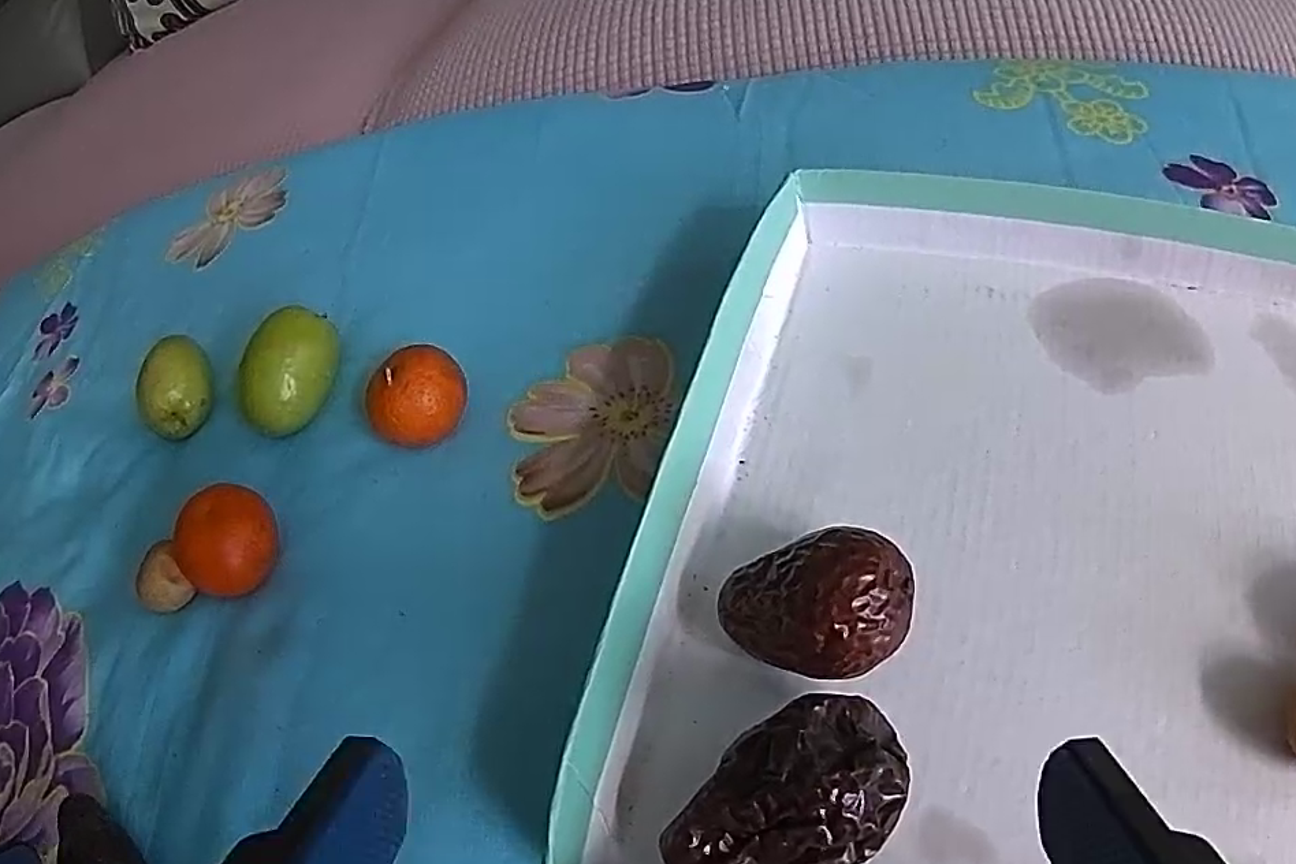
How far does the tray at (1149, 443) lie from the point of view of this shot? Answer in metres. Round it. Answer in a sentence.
From the lens, the tray at (1149, 443) is about 0.21 metres away.

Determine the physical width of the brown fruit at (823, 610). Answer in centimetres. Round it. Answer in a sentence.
In reality, the brown fruit at (823, 610) is 4 centimetres wide.

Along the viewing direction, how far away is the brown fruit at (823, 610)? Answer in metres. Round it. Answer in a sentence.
From the lens, the brown fruit at (823, 610) is about 0.18 metres away.

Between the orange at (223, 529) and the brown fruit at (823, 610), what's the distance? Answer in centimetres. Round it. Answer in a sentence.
Measured in 3D, the distance from the orange at (223, 529) to the brown fruit at (823, 610) is 19 centimetres.

